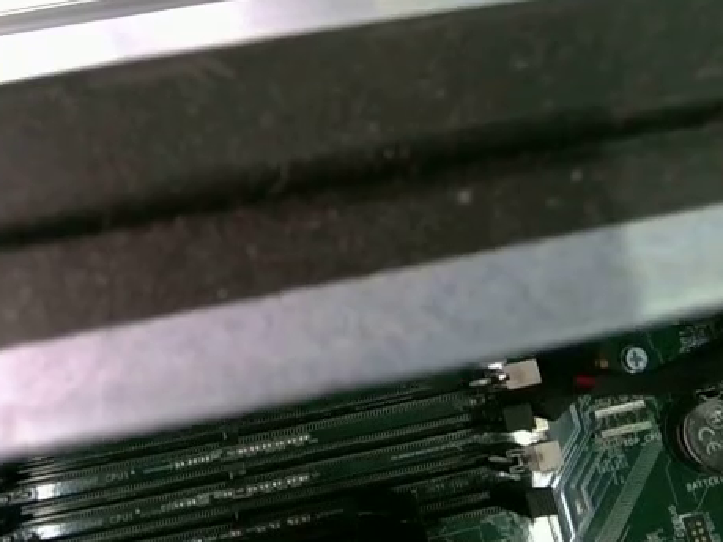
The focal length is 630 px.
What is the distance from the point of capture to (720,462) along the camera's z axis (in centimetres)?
18.1

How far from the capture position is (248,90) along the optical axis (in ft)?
0.10

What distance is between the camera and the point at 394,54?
0.105 feet

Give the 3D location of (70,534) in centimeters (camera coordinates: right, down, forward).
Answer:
(-7.6, 6.9, 15.8)

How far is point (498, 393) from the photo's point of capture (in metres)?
0.17

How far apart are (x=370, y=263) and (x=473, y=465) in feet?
0.51

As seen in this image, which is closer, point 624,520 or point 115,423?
point 115,423

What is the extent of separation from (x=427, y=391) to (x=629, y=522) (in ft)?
0.21

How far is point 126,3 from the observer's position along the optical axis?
0.22 m

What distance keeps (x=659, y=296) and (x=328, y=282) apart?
17mm

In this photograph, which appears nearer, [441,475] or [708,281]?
[708,281]

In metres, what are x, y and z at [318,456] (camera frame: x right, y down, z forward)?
(-0.012, 0.050, 0.171)

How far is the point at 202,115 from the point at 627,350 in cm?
18.3

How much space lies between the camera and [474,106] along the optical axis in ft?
0.10

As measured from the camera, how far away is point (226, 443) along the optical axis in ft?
0.55

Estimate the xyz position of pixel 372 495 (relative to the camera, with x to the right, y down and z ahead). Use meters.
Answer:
(0.003, 0.060, 0.170)

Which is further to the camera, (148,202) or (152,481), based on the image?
(152,481)

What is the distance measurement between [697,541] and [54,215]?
0.657 feet

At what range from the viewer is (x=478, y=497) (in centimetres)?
17.3

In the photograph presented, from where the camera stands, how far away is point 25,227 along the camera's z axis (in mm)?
29

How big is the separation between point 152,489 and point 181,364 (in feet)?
0.50
